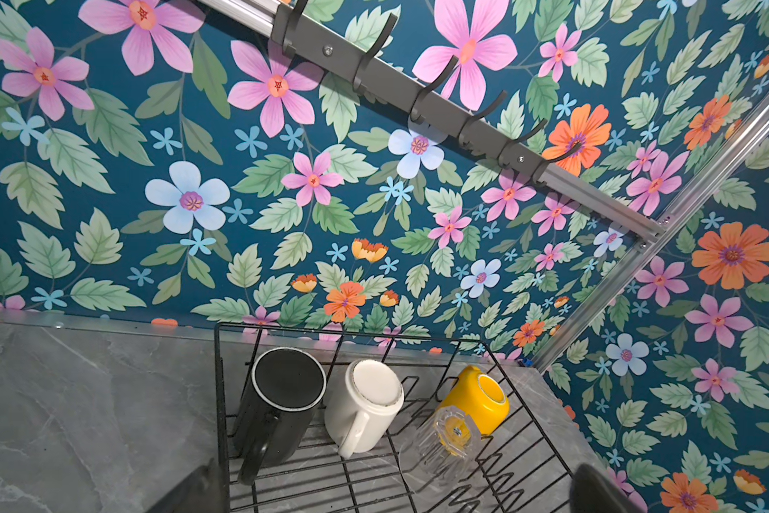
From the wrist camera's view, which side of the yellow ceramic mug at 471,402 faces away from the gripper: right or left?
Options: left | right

right

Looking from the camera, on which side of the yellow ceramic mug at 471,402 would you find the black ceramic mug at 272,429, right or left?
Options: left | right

left

